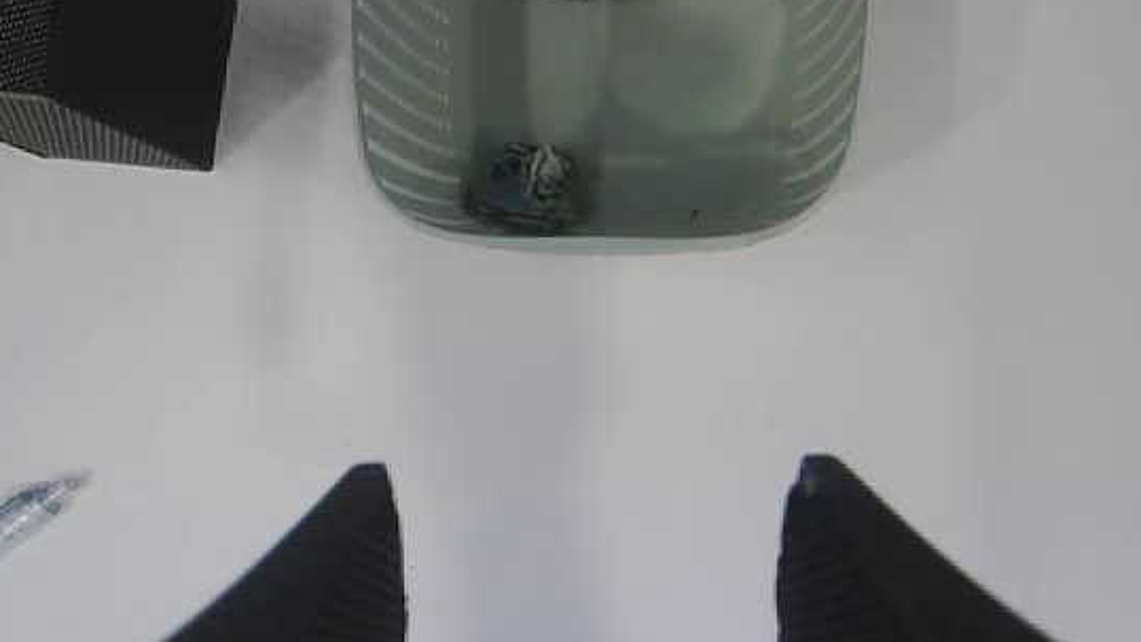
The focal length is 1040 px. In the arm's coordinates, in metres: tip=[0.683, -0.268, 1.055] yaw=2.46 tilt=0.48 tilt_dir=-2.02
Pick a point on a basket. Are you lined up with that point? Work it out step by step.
Basket: pixel (388, 13)
Where the gripper would land: (655, 368)
Gap right in the image ≈ -0.086 m
Gap up in the image ≈ 0.121 m
Image right, in the arm's axes = (cos(yaw), sin(yaw)) = (cos(2.46), sin(2.46)) = (-0.777, 0.630)
Image up, in the arm's axes = (-sin(yaw), cos(yaw)) = (-0.630, -0.777)
Move = gap right × image right + gap up × image up = -0.086 × (-0.777, 0.630) + 0.121 × (-0.630, -0.777) = (-0.009, -0.148) m
New position = tip + move = (0.683, -0.268) + (-0.009, -0.148) = (0.674, -0.416) m
Length of the move = √((-0.009)² + (-0.148)²) = 0.148 m
Lined up (within 0.02 m)? 0.148 ≥ 0.02, so no
